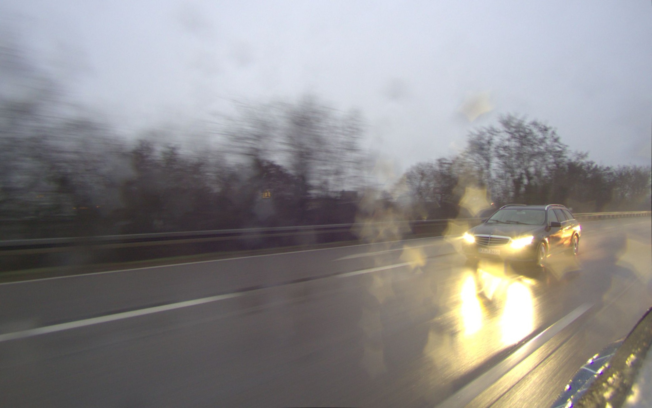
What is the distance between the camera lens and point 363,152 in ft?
55.4

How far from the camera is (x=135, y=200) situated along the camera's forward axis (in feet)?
37.3

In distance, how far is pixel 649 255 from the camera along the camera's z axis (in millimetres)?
9573

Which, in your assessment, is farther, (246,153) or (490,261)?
(246,153)

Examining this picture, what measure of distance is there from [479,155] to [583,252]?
2332cm

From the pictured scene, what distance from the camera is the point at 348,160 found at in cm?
1799

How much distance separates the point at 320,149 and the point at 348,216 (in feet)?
13.9

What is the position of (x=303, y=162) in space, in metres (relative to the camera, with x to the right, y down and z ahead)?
(-0.87, -1.72, 16.09)

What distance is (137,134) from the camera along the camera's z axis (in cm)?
1178

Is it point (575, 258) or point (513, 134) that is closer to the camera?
point (575, 258)

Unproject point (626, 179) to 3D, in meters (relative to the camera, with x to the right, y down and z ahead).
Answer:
(51.27, -3.42, 56.76)

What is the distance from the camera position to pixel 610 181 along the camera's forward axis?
46100 millimetres

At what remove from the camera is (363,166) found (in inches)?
771

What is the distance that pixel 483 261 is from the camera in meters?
8.46

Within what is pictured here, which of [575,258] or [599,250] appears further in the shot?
[599,250]

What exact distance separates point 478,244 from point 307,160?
1058cm

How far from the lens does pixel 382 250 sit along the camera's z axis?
10.8m

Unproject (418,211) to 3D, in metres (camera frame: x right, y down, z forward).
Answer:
(6.24, 0.73, 21.70)

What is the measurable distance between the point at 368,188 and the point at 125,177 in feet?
36.3

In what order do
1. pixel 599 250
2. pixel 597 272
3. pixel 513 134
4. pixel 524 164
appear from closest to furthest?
1. pixel 597 272
2. pixel 599 250
3. pixel 513 134
4. pixel 524 164

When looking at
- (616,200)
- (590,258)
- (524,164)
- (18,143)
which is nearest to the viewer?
(590,258)

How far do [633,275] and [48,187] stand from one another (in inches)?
651

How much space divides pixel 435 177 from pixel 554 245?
71.9 feet
